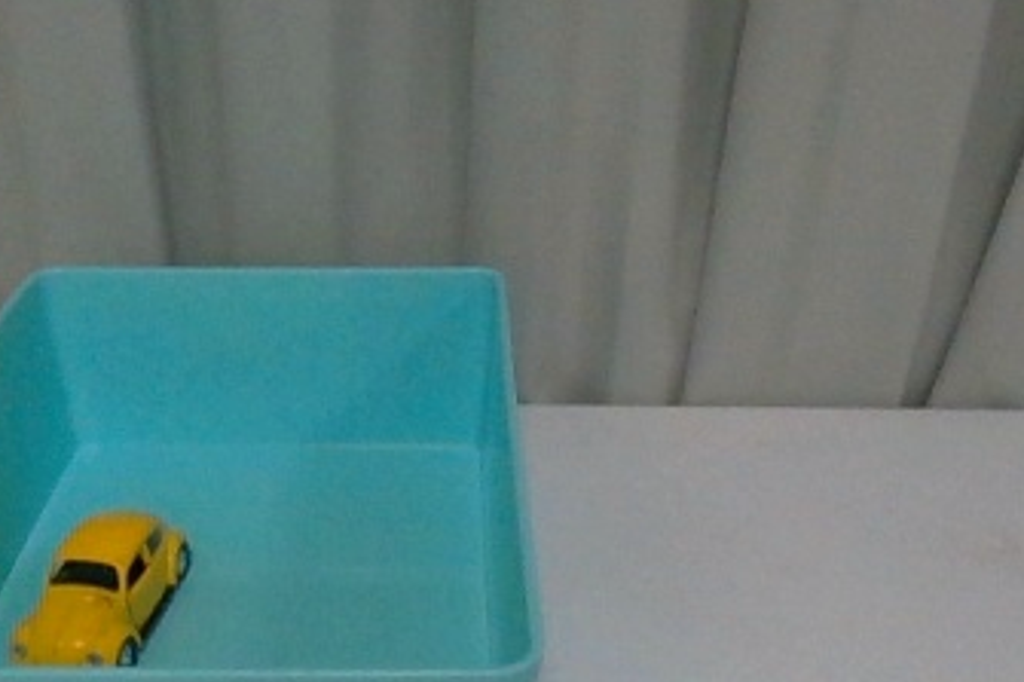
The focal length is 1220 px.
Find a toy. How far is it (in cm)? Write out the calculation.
Location: (120, 561)
Opposite edges: (51, 571), (151, 623)
Apparent size = √((151 − 51)² + (623 − 571)²) = 113 px
Real size ≈ 4.5 cm
Distance from the camera = focal length × real size / apparent size = 1220 × 4.5 / 113 = 48.6 cm
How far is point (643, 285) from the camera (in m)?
0.641
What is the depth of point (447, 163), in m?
0.611
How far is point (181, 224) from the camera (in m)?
0.631
